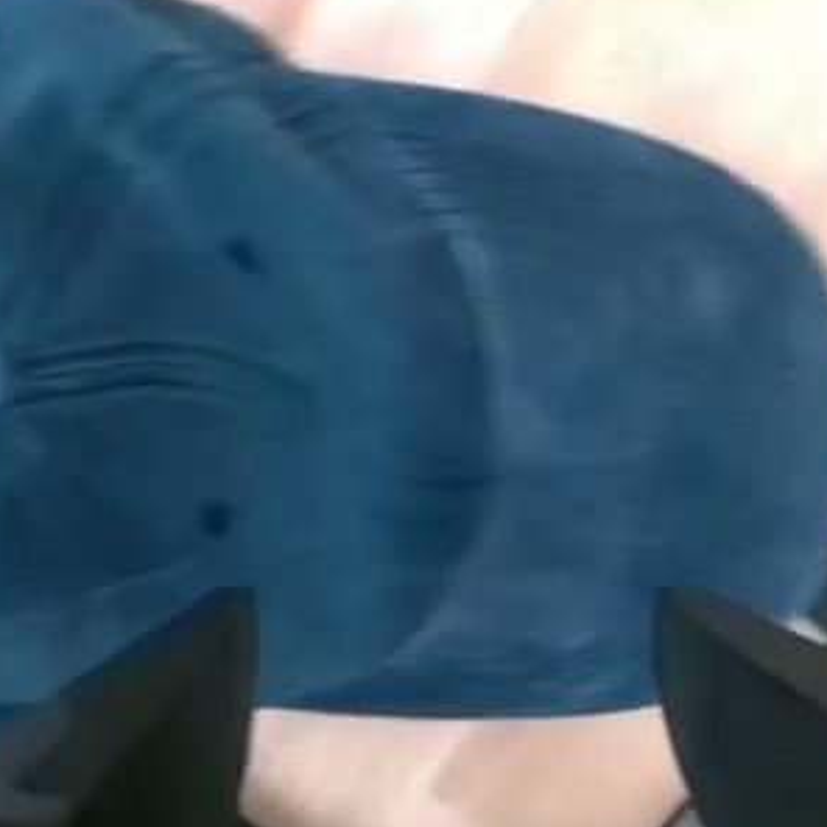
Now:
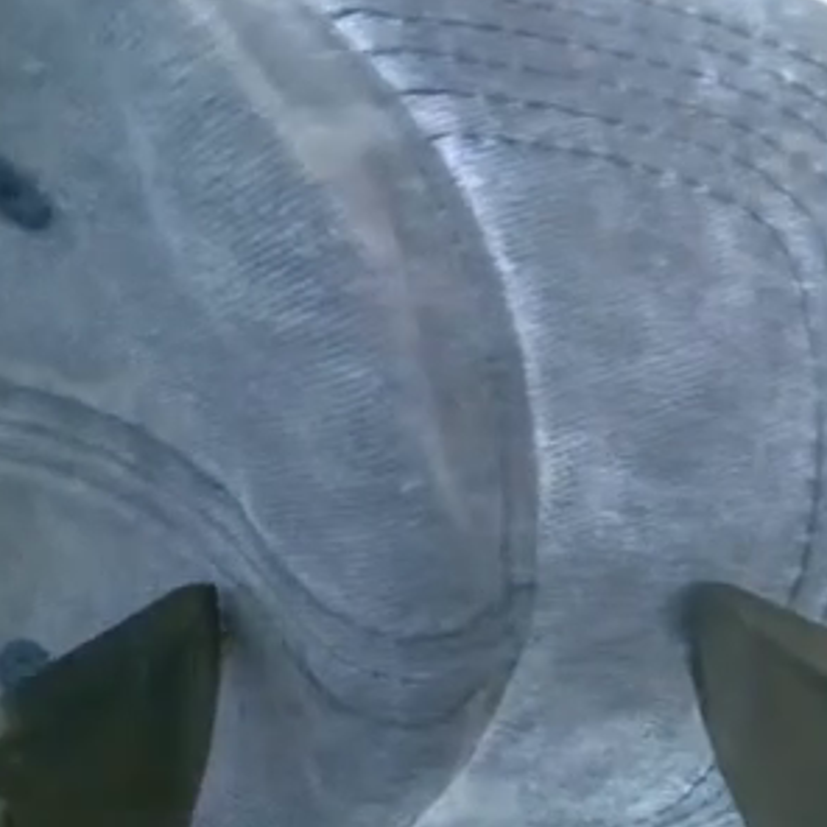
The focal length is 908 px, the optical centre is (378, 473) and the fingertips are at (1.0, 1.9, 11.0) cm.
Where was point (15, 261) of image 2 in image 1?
[241, 287]
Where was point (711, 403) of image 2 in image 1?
[598, 384]
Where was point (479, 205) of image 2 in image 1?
[475, 272]
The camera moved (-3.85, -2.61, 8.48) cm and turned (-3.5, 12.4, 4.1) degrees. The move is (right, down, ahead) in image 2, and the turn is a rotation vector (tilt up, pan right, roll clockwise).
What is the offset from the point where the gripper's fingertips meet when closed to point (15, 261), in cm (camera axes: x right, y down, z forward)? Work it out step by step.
In image 1: (241, 287)
Lens distortion: small, but the parallax is too slight for a reliable depth
Depth ≈ 9.5 cm
Right of the camera = (x - centre x) · depth / focal length = (15 - 378) · 9.5 / 908 = -3.8 cm
Down from the camera = (y - centre y) · depth / focal length = (261 - 473) · 9.5 / 908 = -2.2 cm
From the fingertips = (right, down, depth) - fingertips = (-3.8, -2.2, 9.5) - (1.0, 1.9, 11.0) = (-4.8, -4.1, -1.5) cm
Would the fingertips close on that exact spot? no
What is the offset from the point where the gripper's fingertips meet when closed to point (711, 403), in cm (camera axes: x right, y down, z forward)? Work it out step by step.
In image 1: (598, 384)
Lens distortion: small
With the camera's turn undone = (598, 384) rotated by (3.5, -12.4, -4.1) degrees = (390, 322)
Parallax in x = 390 - 711 = -321 px
Pixels from centre = 390 - 378 = 12 px
Depth = (focal length · move right - pixels from centre · move ahead) / parallax = (908 · (-3.85) - 12 · 8.48) / (-321) = (-3495.8 - 101.76) / (-321) = -3597.56 / (-321) = 11.2 cm
Right of the camera = (x - centre x) · depth / focal length = (711 - 378) · 11.2 / 908 = 4.1 cm
Down from the camera = (y - centre y) · depth / focal length = (403 - 473) · 11.2 / 908 = -0.9 cm
From the fingertips = (right, down, depth) - fingertips = (4.1, -0.9, 11.2) - (1.0, 1.9, 11.0) = (3.1, -2.8, 0.2) cm
Would the fingertips close on that exact spot? no
